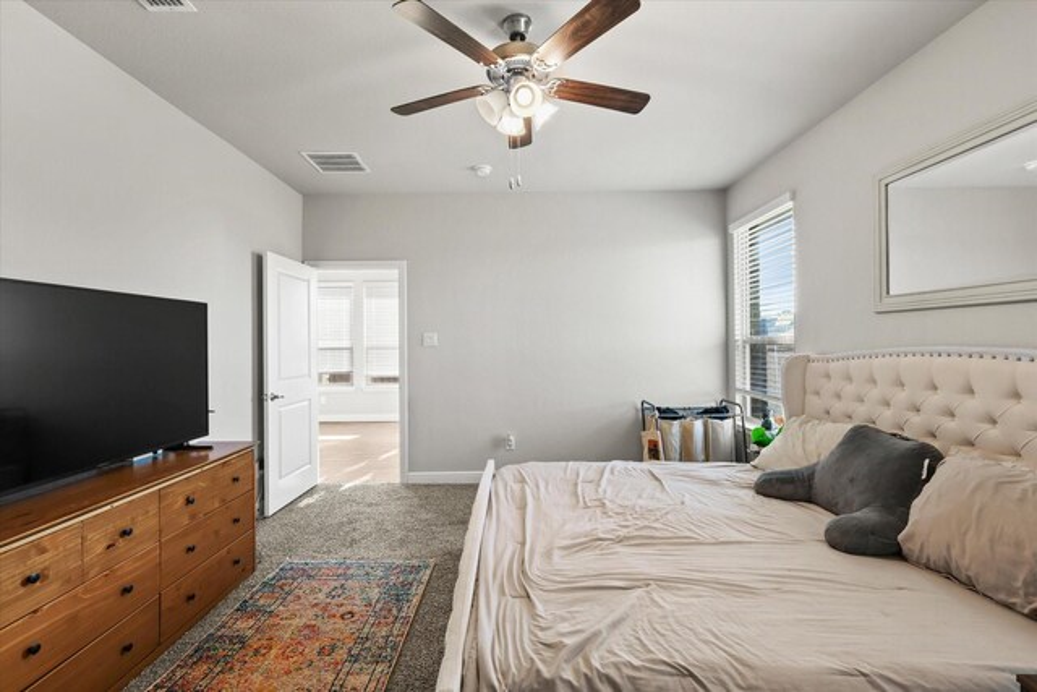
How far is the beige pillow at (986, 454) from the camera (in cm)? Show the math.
Endpoints: (945, 452), (1018, 458)
True span ≈ 28.3 cm
Span in the image = √((1018 - 945)² + (458 - 452)²) = 73 px
Focal length ≈ 480 px
Depth = focal length × true span / span in the image = 480 × 28.3 / 73 = 186.1 cm
